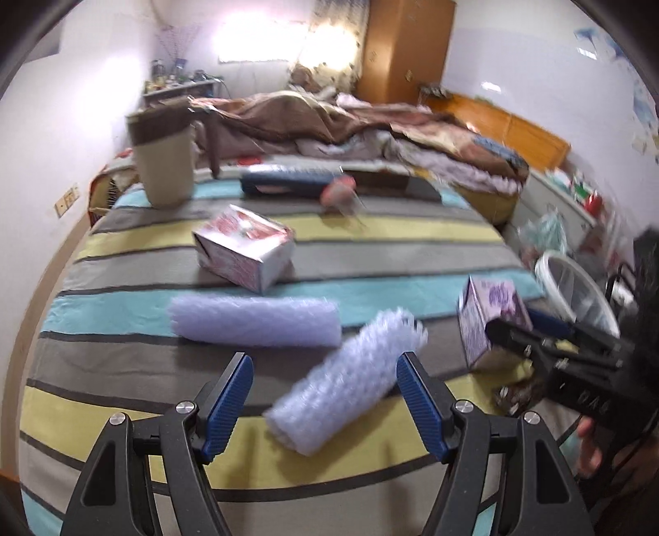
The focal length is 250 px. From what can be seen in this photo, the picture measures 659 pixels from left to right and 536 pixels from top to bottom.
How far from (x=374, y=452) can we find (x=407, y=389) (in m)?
0.058

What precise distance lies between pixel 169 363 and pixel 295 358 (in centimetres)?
8.7

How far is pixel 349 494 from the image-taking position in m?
0.104

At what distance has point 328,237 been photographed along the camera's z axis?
25.5 cm

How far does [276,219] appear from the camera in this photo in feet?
0.877

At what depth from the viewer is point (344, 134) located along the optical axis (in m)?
0.750

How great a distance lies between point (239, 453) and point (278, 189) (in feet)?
0.921

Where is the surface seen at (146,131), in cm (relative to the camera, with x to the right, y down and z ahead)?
(-20.1, -17.5, 18.6)

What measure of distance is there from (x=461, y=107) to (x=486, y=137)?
735 mm

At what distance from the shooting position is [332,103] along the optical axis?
58.53 inches

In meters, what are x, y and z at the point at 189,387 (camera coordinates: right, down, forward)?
(-0.086, 0.062, 0.133)

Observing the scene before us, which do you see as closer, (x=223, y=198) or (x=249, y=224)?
(x=249, y=224)

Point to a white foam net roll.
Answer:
(346, 379)

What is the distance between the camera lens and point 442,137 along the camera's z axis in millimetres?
1124

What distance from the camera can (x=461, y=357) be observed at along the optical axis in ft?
0.575

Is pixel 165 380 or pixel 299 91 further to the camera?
pixel 299 91

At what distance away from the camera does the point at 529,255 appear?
81.0cm

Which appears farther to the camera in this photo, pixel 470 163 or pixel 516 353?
pixel 470 163
